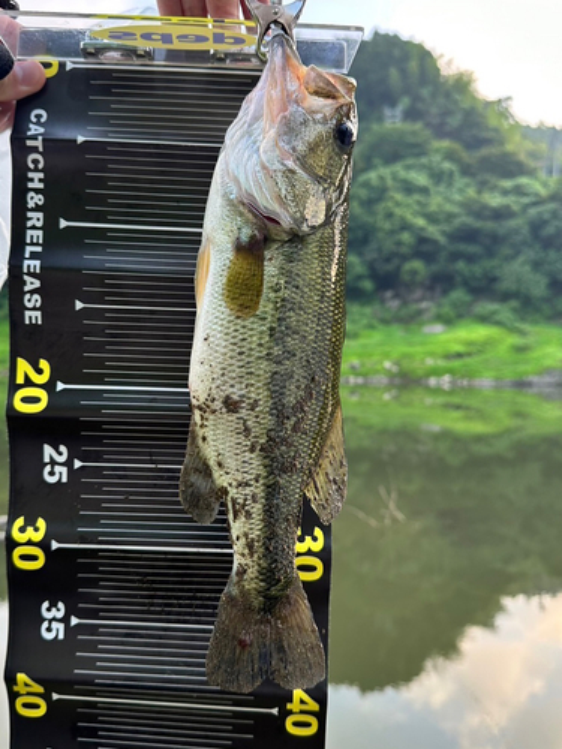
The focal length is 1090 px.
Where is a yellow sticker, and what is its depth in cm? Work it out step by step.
Location: (174, 36)
Endpoints: (90, 33), (255, 41)
Span in pixels = √((255 − 90)² + (41 − 33)²) = 165 px
Physical span ≈ 10.4 cm
Distance = focal length × physical span ÷ span in pixels = 1090 × 10.4 ÷ 165 = 68.7 cm
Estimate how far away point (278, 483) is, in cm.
62.5
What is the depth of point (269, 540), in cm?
62.3
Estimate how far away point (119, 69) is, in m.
0.715
